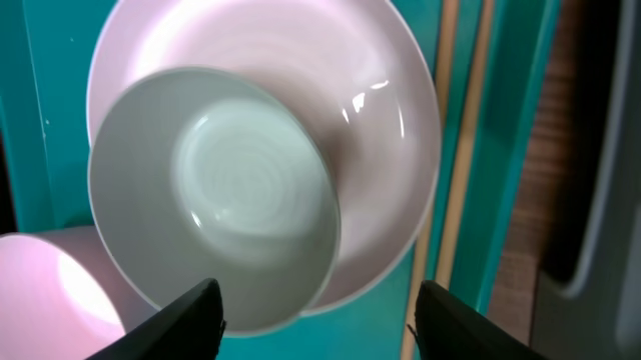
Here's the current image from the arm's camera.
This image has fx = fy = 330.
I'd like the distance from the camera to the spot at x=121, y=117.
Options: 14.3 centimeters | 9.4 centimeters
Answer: 14.3 centimeters
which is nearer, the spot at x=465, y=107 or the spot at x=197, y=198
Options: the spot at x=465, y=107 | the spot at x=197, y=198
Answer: the spot at x=465, y=107
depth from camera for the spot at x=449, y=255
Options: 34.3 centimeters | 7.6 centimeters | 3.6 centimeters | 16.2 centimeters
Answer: 16.2 centimeters
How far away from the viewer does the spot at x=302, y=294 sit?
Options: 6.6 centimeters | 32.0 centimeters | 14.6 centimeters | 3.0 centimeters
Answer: 14.6 centimeters
